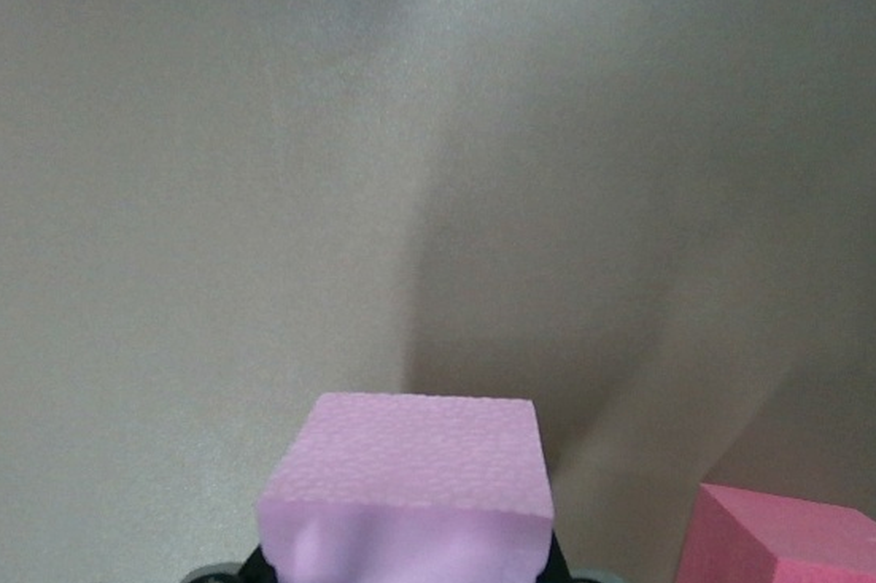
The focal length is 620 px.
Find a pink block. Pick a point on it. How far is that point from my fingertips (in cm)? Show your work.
Where the fingertips would meet: pixel (416, 554), depth: about 16.4 cm
Pink block: pixel (406, 505), depth: about 12.1 cm
Forward = object depth - fingertip depth = 12.1 - 16.4 = -4.3 cm
Right of the fingertips: about 0.1 cm
Down from the fingertips: about -2.6 cm
Distance = sqrt(forward^2 + right^2 + down^2) = sqrt((-4.3)^2 + 0.1^2 + (-2.6)^2) = 5.0 cm
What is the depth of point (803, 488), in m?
0.226
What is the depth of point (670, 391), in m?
0.222
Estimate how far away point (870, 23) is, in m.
0.202
